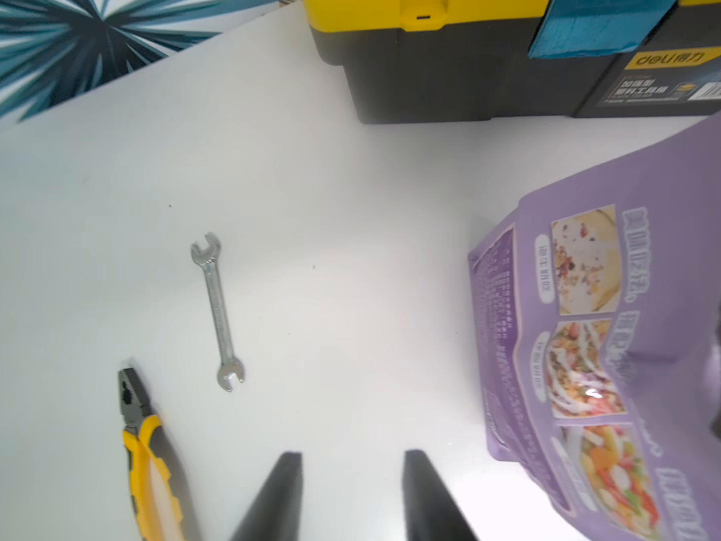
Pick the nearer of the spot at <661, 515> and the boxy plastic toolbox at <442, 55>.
Looks like the spot at <661, 515>.
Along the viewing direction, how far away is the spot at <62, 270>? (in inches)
Estimated at 14.6 inches.
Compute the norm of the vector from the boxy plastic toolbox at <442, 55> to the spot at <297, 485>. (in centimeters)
That's roughly 25.9 centimeters.
